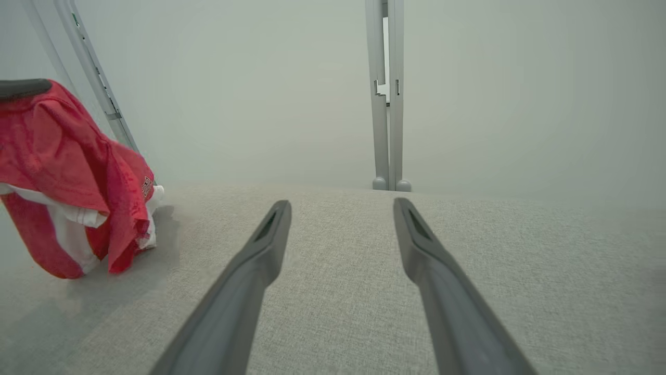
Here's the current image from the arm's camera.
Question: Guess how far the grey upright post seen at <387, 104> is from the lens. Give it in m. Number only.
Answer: 0.652

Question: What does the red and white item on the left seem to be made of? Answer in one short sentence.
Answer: It seems to be made of soft fabric.

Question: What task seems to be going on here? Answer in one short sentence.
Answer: A robot seems to be handling a piece of cloth, perhaps to move or fold it.

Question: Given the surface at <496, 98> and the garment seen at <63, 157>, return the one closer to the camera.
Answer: garment seen at <63, 157>

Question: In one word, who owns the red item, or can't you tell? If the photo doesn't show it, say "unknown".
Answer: Unknown

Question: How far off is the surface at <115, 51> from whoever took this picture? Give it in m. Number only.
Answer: 0.856

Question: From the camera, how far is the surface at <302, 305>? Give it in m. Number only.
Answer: 0.233

